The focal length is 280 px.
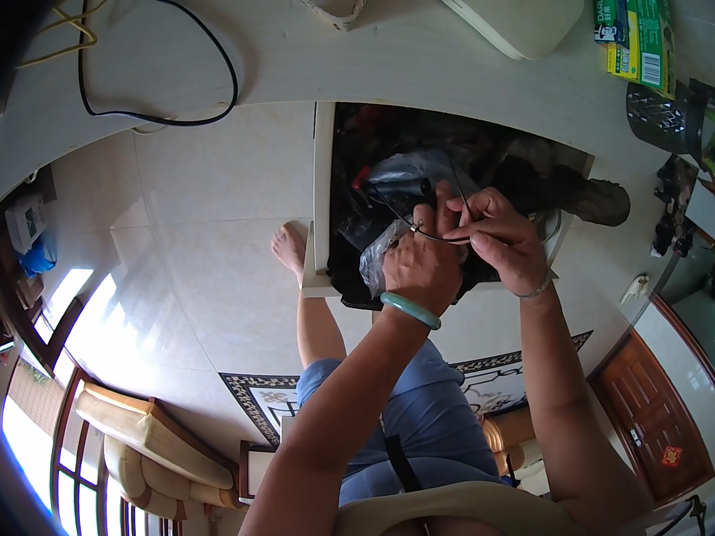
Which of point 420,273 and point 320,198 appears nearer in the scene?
point 420,273

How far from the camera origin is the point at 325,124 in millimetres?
251

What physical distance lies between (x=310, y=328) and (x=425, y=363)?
30.2cm

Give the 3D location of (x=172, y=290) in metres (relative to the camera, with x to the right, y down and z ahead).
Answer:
(-0.657, 0.083, 0.812)

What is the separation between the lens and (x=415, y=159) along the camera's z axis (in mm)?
282

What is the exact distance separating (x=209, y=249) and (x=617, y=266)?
180.2 centimetres

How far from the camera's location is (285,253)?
0.770m

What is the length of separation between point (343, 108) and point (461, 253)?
0.239 meters

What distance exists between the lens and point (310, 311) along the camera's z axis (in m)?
0.700

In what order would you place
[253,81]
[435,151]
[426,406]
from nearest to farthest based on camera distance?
[253,81]
[435,151]
[426,406]

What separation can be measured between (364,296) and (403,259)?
6.9 centimetres

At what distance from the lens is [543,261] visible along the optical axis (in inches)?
8.83

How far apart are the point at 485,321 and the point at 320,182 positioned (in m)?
1.080

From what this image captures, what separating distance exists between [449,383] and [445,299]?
0.288 metres

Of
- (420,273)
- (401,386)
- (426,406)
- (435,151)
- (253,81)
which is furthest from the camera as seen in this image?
(401,386)

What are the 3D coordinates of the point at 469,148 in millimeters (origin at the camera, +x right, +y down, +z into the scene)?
(151, -165, 332)

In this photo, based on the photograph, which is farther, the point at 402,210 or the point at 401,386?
the point at 401,386

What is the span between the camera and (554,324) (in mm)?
236

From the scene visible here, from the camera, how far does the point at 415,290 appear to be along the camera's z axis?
25.9 centimetres

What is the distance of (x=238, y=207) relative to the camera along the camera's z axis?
27.31 inches

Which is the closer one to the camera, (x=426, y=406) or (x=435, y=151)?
(x=435, y=151)

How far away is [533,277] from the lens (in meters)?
0.220

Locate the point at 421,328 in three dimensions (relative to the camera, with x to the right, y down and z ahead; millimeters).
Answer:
(63, 61, 267)
